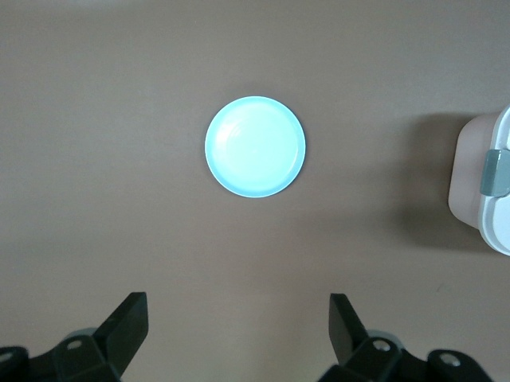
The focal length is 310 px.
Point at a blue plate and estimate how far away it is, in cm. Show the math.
Pixel: (255, 147)
Opposite edges: (255, 96), (255, 196)
Size in the image = 196 - 96 = 100 px
Physical size ~ 18.4 cm
Distance from the camera = focal length * physical size / size in the image = 310 * 18.4 / 100 = 57.0 cm
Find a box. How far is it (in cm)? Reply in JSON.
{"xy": [485, 186], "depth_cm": 42.9}
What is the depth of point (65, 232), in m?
0.63
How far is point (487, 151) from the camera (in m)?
0.43
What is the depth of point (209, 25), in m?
0.56
